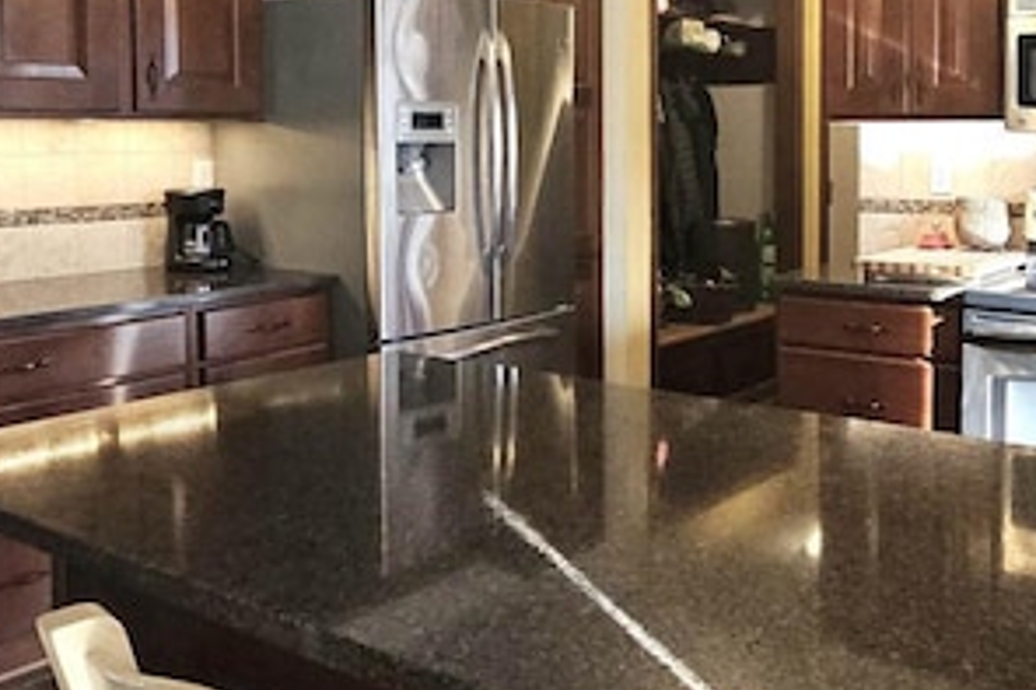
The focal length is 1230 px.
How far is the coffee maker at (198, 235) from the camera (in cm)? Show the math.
Edge pixels: (198, 188), (198, 273)
Actual span: about 25.5 cm
Span in the image = 273 - 188 = 85 px
Depth = focal length * actual span / span in the image = 1230 * 25.5 / 85 = 369.0 cm
